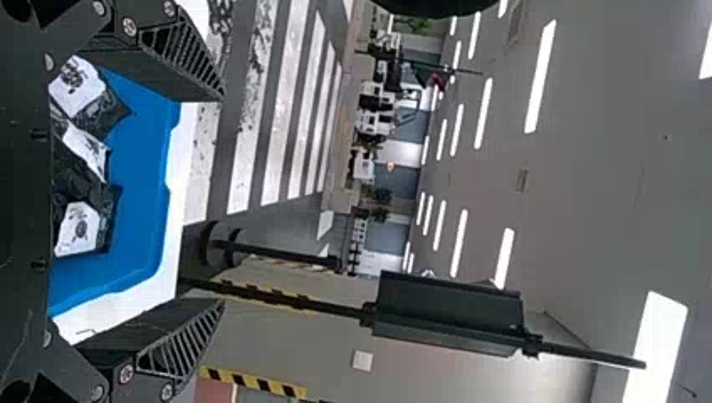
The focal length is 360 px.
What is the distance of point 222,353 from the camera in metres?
2.580

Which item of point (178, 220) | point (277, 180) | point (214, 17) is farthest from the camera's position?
point (277, 180)

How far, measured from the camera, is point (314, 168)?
18.732ft

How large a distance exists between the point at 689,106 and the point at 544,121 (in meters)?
1.984

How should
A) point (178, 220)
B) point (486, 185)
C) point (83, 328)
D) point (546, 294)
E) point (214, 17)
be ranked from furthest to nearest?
point (486, 185), point (546, 294), point (214, 17), point (178, 220), point (83, 328)

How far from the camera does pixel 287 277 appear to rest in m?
2.899

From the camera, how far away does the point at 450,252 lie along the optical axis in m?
6.942

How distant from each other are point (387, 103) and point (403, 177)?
2.373 metres

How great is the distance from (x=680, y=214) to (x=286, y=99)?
3.163 meters

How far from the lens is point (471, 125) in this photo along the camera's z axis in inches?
288.72

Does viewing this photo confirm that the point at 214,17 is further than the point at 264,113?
No

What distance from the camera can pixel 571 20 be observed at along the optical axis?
3.872 metres

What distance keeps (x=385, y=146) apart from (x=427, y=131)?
1333mm

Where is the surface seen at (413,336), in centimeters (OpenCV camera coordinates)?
(29.0, 69.0, 182.8)

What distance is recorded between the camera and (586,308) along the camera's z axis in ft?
8.636

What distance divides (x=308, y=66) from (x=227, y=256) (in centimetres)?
245.1

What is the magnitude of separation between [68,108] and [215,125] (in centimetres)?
204.3

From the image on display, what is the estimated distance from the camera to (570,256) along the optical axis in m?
2.988

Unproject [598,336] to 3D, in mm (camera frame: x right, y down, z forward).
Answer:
(1639, 925, 2435)

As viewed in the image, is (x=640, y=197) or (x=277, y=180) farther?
(x=277, y=180)

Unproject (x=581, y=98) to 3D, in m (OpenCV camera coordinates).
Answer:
(2.081, -0.943, 3.327)

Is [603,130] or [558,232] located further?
[558,232]

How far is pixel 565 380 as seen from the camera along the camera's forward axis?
240.8 cm
